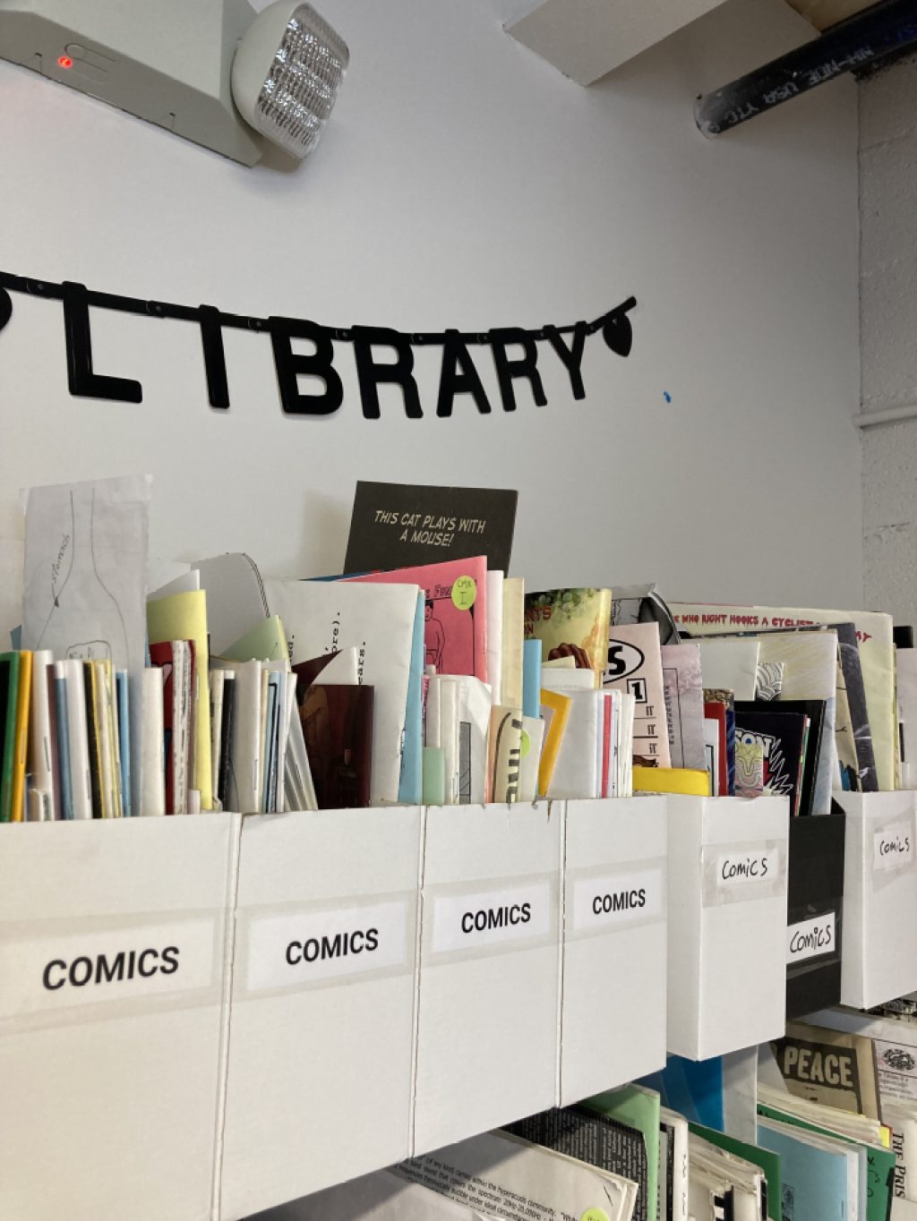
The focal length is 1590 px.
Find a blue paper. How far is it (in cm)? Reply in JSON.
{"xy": [415, 718], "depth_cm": 103.8}
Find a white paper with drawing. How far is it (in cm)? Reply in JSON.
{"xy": [88, 570], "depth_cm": 95.4}
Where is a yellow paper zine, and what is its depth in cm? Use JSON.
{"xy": [193, 629], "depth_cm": 95.0}
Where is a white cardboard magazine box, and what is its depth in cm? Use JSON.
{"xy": [487, 969], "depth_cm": 104.0}
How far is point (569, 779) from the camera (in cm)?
115.1
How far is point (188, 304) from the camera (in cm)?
140.7
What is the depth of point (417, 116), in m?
1.64
